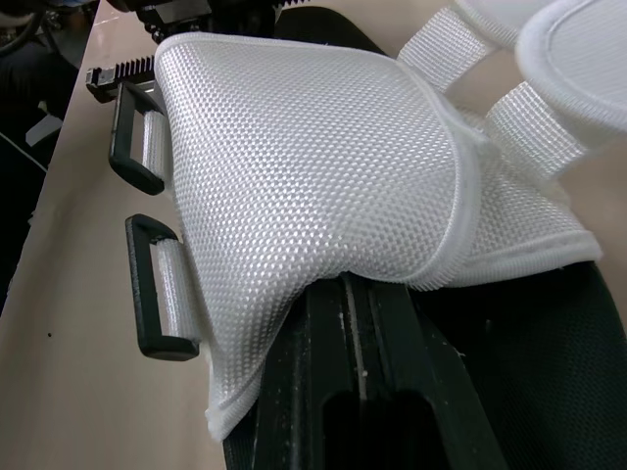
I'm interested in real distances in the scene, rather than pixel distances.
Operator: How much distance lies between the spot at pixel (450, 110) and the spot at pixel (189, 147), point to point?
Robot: 64 millimetres
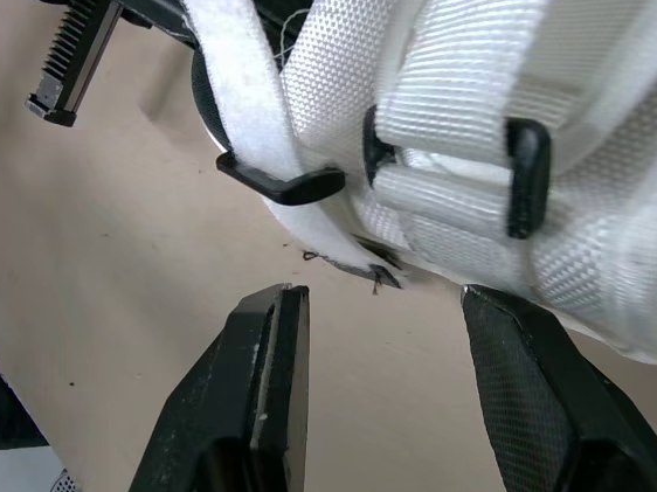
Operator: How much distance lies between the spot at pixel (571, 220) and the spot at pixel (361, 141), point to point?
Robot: 35 millimetres
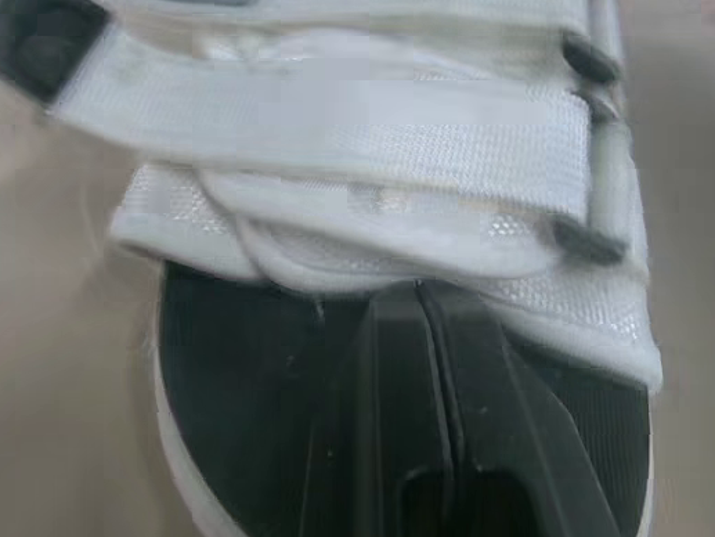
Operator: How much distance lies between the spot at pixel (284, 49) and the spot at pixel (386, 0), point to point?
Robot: 25 millimetres
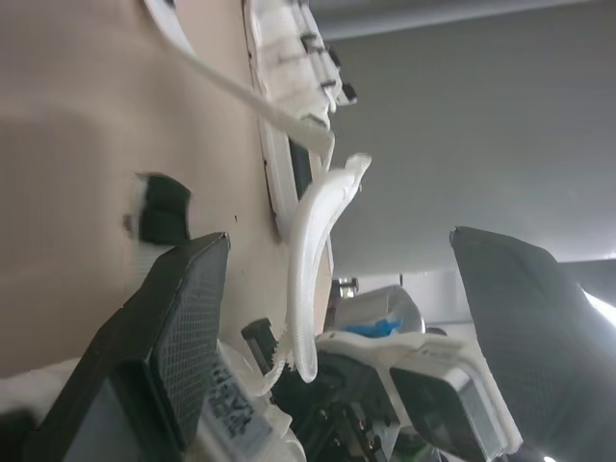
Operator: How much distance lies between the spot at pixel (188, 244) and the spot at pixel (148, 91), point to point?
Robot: 102 millimetres
